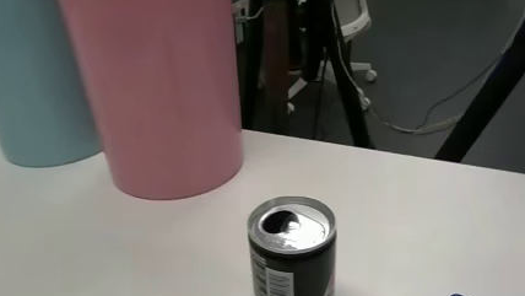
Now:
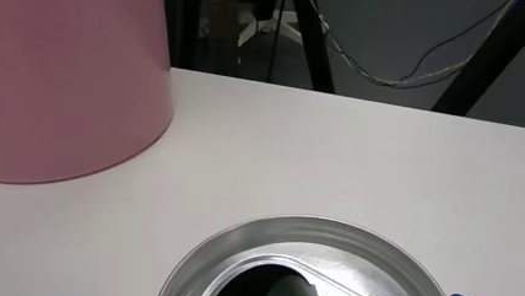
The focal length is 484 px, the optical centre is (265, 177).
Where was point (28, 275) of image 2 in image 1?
[172, 244]
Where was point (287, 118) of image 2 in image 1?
[314, 161]
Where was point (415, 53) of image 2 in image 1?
[460, 96]
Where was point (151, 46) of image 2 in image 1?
[233, 122]
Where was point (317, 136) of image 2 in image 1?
[331, 172]
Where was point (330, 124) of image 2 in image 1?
[341, 165]
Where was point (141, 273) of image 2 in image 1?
[230, 243]
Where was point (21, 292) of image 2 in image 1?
[170, 251]
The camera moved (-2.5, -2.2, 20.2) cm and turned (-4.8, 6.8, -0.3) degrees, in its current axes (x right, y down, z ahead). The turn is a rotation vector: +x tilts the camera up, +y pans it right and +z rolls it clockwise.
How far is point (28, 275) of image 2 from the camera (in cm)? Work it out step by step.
In image 1: (172, 244)
Lens distortion: small
Without the rotation = (172, 244) rotated by (4.8, -6.8, 0.3) degrees = (111, 204)
Shift in x = 111 - 28 = 83 px
Pixels from centre = 111 - 265 = -154 px
Depth = (focal length * move right - pixels from centre * move ahead) / shift = (484 * (-2.5) - (-154) * 20.2) / 83 = (-1210 - (-3110.8)) / 83 = 1900.8 / 83 = 22.9 cm
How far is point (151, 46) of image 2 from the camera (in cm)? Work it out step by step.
In image 1: (233, 122)
Lens distortion: small
Without the rotation = (233, 122) rotated by (4.8, -6.8, 0.3) degrees = (174, 79)
Shift in y = 79 - 46 = 33 px
Pixels from centre = 79 - 177 = -98 px
Depth = (focal length * move down - pixels from centre * move ahead) / shift = (484 * (-2.2) - (-98) * 20.2) / 33 = (-1064.8 - (-1979.6)) / 33 = 914.8 / 33 = 27.7 cm
